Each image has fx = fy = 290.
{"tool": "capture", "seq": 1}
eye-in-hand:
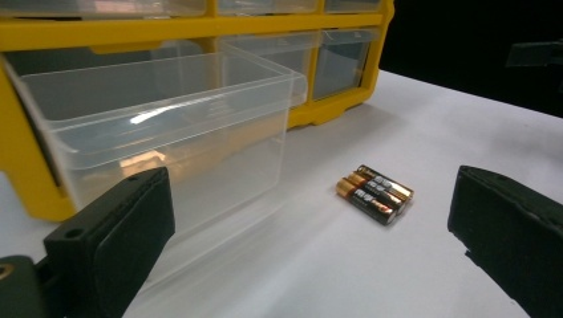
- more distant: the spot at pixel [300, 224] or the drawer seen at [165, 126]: The spot at pixel [300, 224]
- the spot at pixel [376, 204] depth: 0.21 metres
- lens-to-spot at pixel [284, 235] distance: 0.20 metres
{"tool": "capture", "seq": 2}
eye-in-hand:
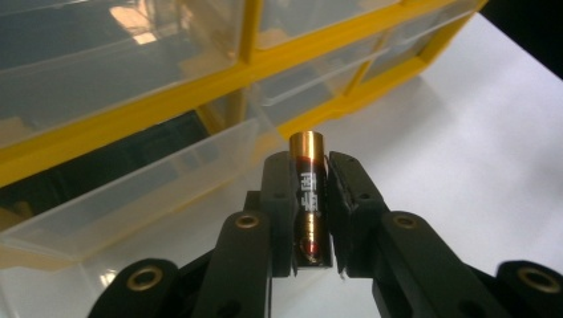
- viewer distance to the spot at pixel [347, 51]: 0.18 metres
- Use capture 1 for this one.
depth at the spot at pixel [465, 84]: 0.87 metres
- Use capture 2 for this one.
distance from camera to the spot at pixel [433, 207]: 0.27 metres
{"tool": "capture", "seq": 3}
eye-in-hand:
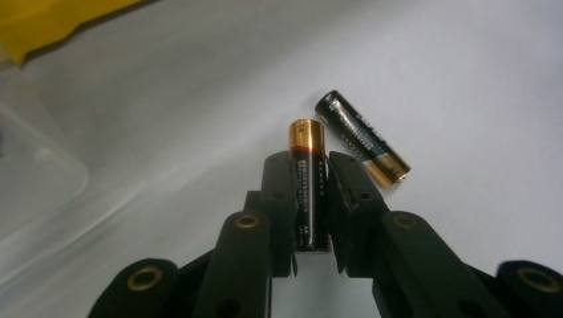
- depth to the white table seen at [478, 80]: 0.17 metres
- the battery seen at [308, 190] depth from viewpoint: 0.09 metres
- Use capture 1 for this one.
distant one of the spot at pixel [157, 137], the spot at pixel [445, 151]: The spot at pixel [445, 151]
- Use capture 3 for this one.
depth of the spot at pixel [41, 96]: 0.12 metres
